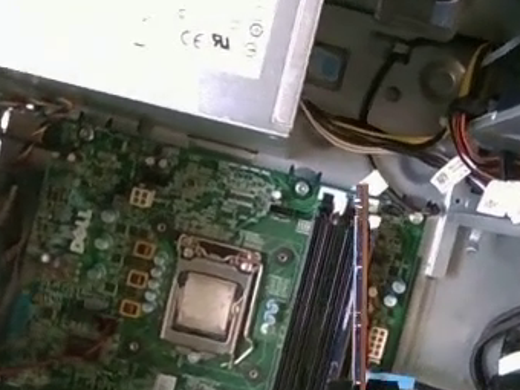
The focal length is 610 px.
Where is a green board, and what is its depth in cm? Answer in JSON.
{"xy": [91, 370], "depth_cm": 37.1}
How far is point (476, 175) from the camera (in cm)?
35.2
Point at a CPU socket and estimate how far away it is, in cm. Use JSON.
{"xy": [216, 277], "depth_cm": 36.5}
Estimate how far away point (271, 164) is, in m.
0.37
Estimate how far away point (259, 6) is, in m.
0.22
